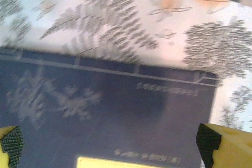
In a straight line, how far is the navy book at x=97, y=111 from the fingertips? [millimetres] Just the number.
57

